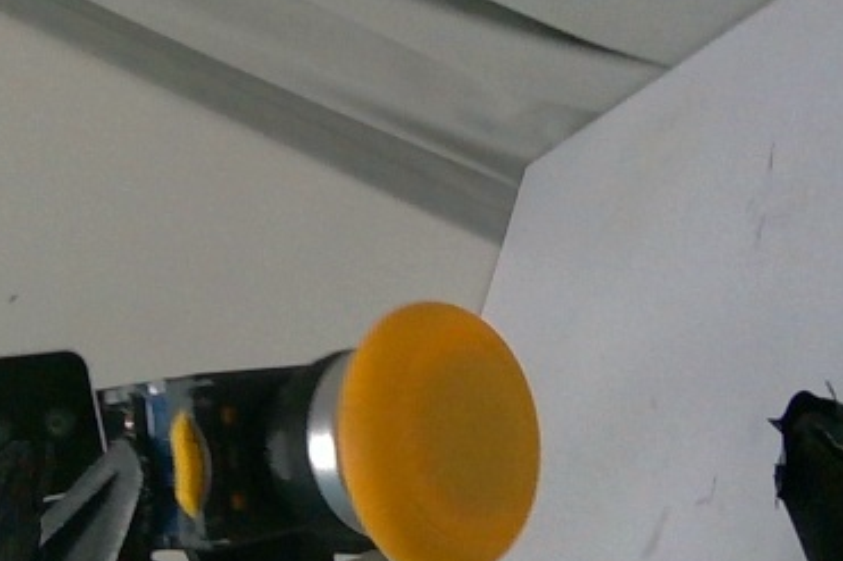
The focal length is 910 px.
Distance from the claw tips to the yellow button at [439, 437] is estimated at 21 mm.
